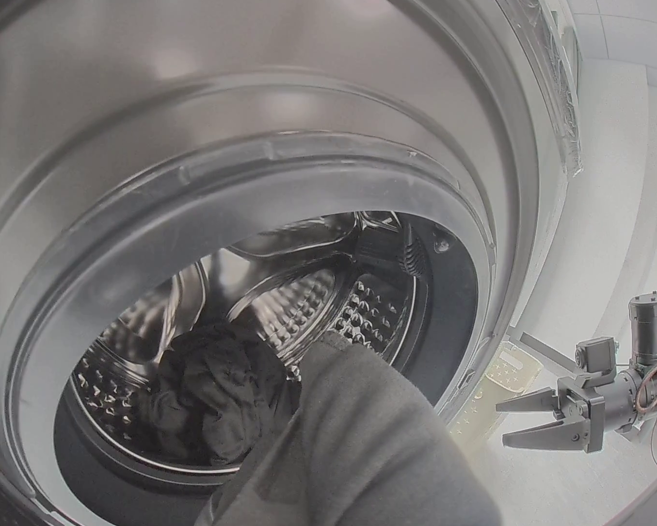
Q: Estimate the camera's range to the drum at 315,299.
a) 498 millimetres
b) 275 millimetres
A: a) 498 millimetres
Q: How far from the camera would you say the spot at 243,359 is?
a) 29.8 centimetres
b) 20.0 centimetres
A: a) 29.8 centimetres
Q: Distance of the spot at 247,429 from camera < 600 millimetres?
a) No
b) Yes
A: b) Yes
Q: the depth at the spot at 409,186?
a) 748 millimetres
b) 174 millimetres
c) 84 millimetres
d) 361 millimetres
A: c) 84 millimetres
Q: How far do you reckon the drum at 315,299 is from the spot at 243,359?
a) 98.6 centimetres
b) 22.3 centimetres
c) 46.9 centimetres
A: b) 22.3 centimetres
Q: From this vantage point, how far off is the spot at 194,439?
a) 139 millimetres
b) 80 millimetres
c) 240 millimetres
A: c) 240 millimetres
